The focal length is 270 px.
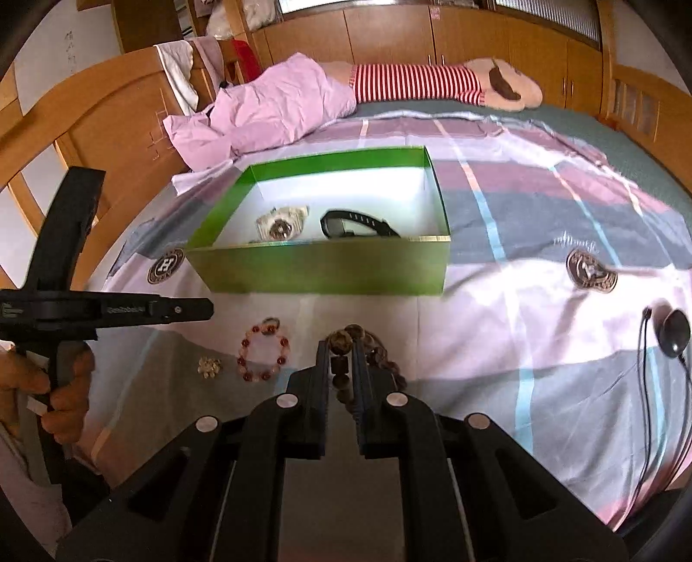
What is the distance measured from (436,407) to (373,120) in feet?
2.380

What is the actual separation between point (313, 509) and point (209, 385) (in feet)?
0.496

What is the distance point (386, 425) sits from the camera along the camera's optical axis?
7.3 centimetres

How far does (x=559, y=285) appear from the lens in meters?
0.222

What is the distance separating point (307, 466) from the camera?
0.546 ft

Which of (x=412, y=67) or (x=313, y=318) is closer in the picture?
(x=313, y=318)

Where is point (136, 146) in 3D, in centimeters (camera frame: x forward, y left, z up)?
(46.1, 52.3, 34.5)

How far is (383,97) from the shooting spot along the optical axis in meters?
0.837

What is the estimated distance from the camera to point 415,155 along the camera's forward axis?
33.4cm

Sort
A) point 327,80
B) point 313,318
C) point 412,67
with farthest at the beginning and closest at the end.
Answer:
point 412,67 → point 327,80 → point 313,318

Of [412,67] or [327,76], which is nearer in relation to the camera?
[327,76]

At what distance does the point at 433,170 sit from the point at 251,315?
0.847 feet

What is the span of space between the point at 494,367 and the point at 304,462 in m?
0.171

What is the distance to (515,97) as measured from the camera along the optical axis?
634mm

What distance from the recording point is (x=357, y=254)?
225mm

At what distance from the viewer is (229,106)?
1.856 ft

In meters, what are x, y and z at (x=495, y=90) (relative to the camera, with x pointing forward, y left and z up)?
(0.664, -0.567, 0.706)
